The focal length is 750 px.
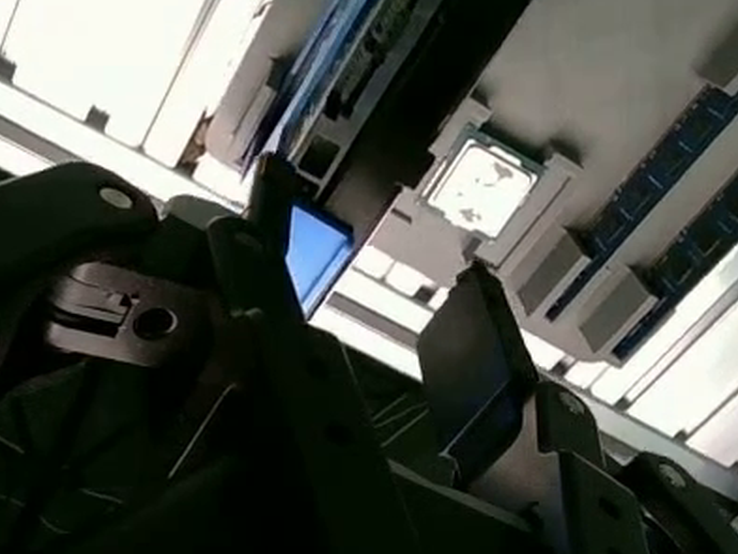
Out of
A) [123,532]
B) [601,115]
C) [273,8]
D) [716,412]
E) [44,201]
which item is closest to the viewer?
[123,532]

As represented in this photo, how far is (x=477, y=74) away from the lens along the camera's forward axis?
0.460 feet

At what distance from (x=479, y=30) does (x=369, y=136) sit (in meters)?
0.027

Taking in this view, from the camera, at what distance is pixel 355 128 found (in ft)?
0.470

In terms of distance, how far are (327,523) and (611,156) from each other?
266mm

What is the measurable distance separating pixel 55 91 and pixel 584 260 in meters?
0.220

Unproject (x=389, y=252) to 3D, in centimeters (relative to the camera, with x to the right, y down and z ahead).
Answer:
(0.8, -1.0, 32.2)

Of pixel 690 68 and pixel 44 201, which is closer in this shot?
pixel 44 201

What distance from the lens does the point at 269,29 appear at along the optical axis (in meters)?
0.278

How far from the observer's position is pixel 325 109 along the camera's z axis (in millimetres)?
142

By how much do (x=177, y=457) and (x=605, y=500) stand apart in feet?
0.184

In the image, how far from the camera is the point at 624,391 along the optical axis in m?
0.372

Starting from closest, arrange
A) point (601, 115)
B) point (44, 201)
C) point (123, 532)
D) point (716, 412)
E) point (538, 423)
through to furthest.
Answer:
point (123, 532), point (44, 201), point (538, 423), point (601, 115), point (716, 412)

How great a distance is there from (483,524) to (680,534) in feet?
0.127

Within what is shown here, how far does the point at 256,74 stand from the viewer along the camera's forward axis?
284 millimetres

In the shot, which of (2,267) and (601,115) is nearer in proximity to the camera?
(2,267)

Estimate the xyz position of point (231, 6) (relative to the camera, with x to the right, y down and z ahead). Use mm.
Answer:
(-52, -101, 278)

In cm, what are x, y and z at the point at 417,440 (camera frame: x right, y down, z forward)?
(9.4, 32.3, 146.8)

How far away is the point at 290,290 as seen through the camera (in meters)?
0.108

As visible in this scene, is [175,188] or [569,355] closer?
[175,188]

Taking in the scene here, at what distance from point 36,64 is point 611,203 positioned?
0.236 meters

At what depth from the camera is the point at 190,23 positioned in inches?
11.01

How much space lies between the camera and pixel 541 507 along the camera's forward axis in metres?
0.097
